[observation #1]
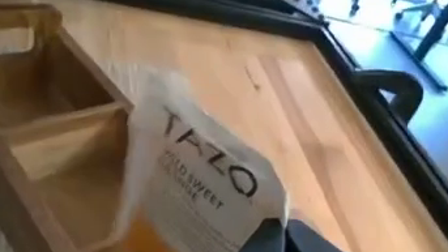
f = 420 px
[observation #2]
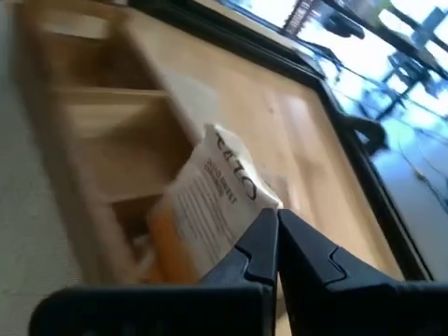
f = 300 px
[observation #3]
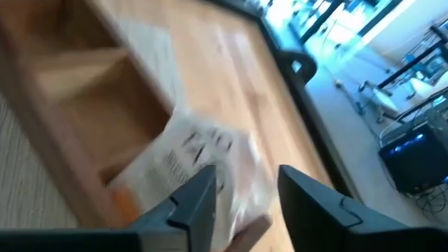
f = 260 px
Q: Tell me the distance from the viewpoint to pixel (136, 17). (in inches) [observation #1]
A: 17.3 inches
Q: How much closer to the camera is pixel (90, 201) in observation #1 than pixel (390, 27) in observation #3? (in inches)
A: 158.4 inches
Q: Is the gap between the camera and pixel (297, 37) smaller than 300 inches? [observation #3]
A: Yes
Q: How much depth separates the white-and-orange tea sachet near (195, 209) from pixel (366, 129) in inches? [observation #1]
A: 11.2 inches
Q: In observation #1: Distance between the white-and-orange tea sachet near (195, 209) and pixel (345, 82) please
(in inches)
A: 14.9 inches
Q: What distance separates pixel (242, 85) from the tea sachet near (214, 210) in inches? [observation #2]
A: 11.7 inches
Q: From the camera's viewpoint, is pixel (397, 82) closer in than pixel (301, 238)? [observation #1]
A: No
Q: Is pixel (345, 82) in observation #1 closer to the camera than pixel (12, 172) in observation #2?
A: No
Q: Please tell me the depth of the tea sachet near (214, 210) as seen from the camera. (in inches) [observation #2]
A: 5.1 inches
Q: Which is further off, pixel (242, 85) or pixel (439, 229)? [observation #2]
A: Pixel (439, 229)
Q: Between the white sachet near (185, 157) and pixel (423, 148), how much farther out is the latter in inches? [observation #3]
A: 83.5 inches
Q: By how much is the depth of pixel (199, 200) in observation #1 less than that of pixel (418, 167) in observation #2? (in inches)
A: 112.4 inches
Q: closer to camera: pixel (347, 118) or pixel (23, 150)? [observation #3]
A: Pixel (23, 150)
